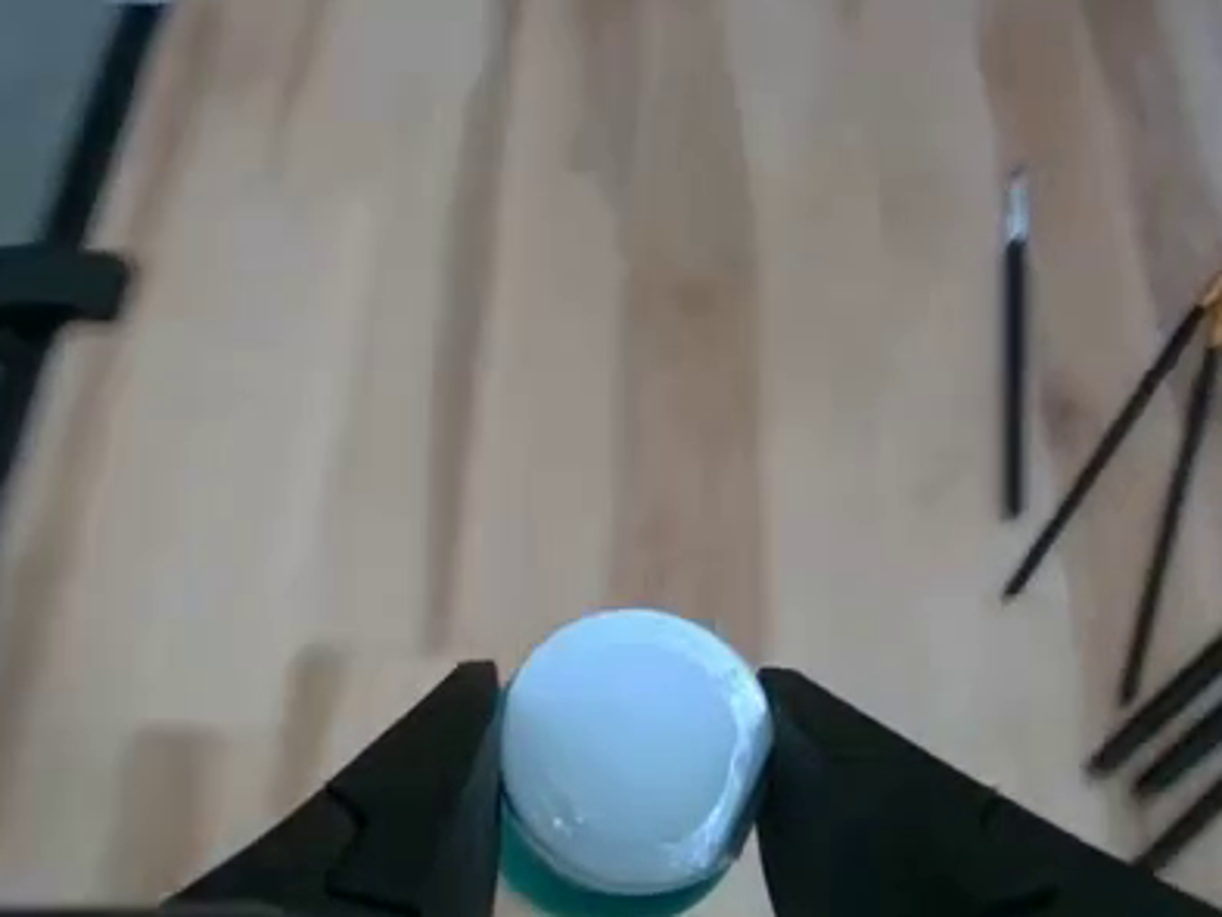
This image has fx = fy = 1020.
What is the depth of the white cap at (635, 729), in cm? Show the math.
Real size ≈ 2.7 cm
Edge pixels: (635, 610), (635, 893)
Apparent size = 893 − 610 = 283 px
Distance from the camera = focal length × real size ÷ apparent size = 1020 × 2.7 ÷ 283 = 9.7 cm
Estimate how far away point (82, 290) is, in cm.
34.0
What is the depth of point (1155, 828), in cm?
26.5
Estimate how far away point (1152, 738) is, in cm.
27.5
